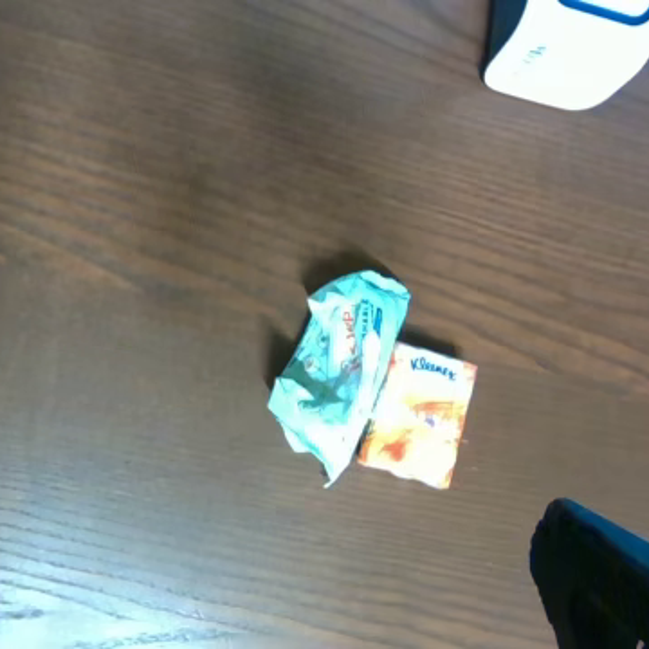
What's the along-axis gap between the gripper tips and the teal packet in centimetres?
20.2 centimetres
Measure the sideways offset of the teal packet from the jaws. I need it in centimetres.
4.2 centimetres to the right
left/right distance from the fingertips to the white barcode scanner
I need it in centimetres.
19.5 centimetres to the right
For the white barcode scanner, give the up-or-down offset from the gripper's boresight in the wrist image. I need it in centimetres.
7.0 centimetres up
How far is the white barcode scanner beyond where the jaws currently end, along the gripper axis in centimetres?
32.6 centimetres
